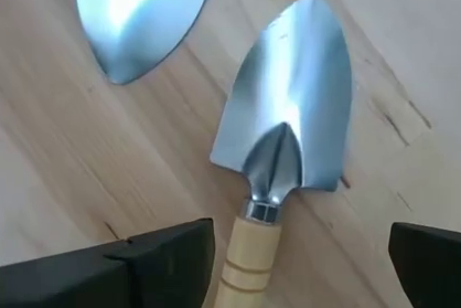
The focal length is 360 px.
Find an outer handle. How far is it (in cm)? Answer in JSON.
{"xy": [254, 235], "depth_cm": 12.3}
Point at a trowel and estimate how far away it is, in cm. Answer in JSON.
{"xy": [283, 127], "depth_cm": 12.9}
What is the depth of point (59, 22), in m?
0.132
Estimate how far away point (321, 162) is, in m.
0.130
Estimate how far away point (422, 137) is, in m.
0.129
